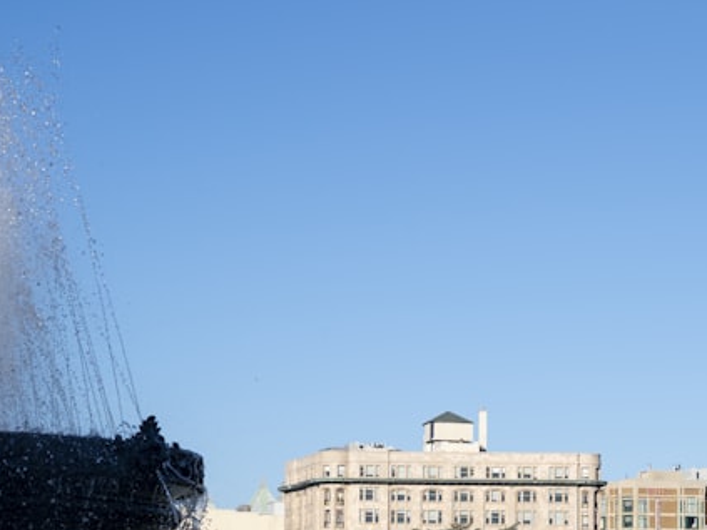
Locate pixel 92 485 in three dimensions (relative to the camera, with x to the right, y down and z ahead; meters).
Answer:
(-1.33, 1.13, 9.77)

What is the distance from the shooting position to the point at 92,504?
9819 mm

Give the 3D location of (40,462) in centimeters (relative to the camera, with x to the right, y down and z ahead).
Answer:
(-156, 99, 960)

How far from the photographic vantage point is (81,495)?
975 cm

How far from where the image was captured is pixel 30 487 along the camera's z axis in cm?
958

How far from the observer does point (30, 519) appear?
9676 mm

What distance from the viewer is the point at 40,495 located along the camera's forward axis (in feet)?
31.6

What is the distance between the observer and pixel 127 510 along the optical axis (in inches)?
393

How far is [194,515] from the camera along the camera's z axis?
39.4 feet

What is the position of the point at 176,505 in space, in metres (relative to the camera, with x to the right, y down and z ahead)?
(-0.98, 1.34, 10.60)

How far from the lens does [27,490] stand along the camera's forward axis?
9.58m

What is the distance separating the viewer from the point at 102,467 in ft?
32.2
